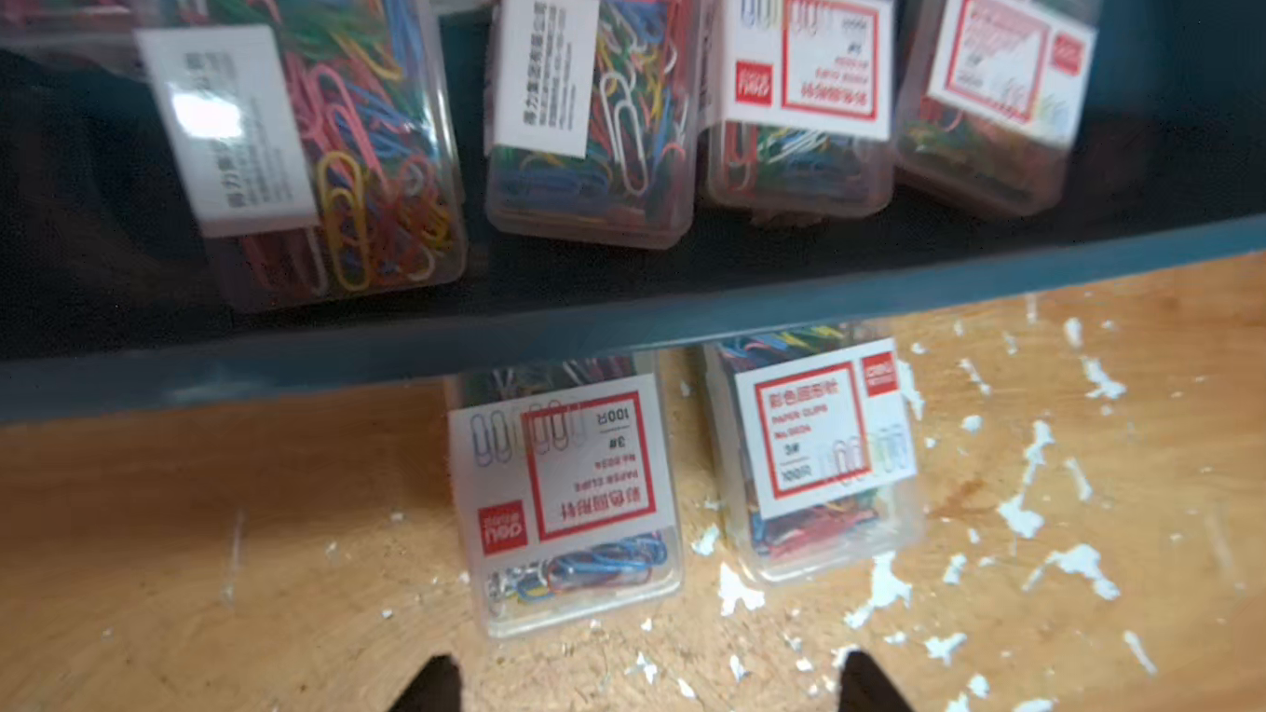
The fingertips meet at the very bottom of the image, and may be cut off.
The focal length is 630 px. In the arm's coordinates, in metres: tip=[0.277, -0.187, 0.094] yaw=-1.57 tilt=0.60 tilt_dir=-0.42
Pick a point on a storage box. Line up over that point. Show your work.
Storage box: pixel (611, 335)
Spot straight below the gripper: (584, 577)
Offset right in the picture ~ -0.004 m
Offset up in the picture ~ 0.050 m
Picture right, in the arm's axes = (cos(yaw), sin(yaw)) = (cos(-1.57), sin(-1.57)) = (0.001, -1.000)
Picture up, in the arm's axes = (-sin(yaw), cos(yaw)) = (1.000, 0.001)
Move = offset right * picture right + offset up * picture up = -0.004 * (0.001, -1.000) + 0.050 * (1.000, 0.001) = (0.050, 0.004) m
New position = tip + move = (0.277, -0.187) + (0.050, 0.004) = (0.327, -0.183) m
Length of the move = sqrt(0.050**2 + 0.004**2) = 0.050 m
Lined up before moving (within 0.02 m)? 0.050 >= 0.02, so no
